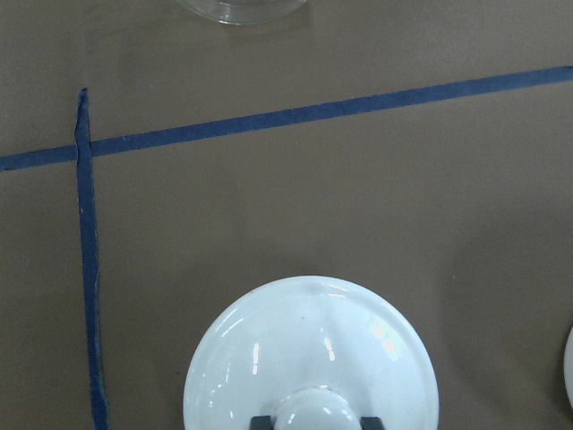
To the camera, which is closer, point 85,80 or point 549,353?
point 549,353

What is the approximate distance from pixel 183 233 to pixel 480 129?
7.24 inches

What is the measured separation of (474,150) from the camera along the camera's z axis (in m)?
0.242

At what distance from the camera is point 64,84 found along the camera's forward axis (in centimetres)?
25.9

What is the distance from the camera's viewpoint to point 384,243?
0.236 metres

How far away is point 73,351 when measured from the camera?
0.765ft

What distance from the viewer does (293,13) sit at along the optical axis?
0.858 feet

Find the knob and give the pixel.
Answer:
(313, 408)

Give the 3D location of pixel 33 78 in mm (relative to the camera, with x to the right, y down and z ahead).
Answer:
(-159, -87, 261)

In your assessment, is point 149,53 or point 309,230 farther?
point 149,53

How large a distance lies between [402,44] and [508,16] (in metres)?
0.068

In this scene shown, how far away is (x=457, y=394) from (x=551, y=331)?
63mm

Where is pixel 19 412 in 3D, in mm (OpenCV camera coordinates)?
(-148, 108, 229)

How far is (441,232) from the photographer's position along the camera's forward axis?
23.5cm

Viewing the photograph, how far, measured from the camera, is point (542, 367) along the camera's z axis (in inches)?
8.82

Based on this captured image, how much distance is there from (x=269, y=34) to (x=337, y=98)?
0.195 ft

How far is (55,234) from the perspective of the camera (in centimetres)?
24.4
